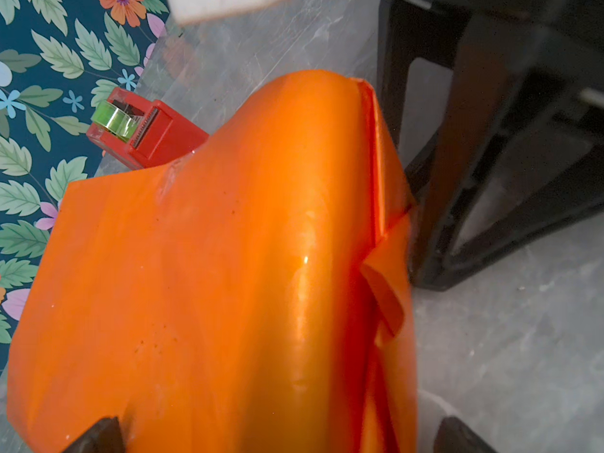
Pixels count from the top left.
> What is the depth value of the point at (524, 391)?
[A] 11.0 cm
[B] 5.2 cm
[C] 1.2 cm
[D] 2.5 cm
[A] 11.0 cm
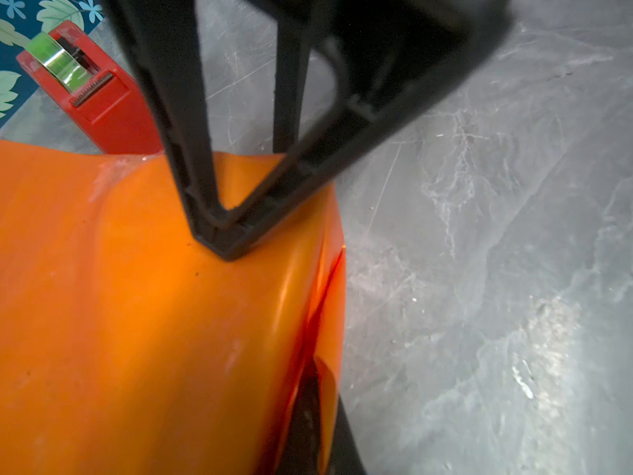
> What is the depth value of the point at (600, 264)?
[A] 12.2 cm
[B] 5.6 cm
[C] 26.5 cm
[A] 12.2 cm
